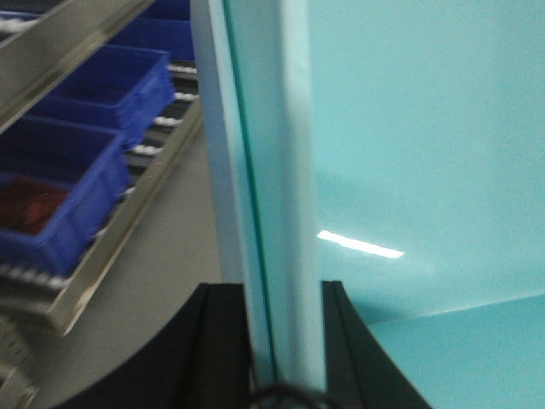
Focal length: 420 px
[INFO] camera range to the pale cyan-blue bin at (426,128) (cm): 20.8
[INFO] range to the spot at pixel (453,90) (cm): 20.5
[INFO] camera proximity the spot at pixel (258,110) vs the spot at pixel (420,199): spot at pixel (258,110)
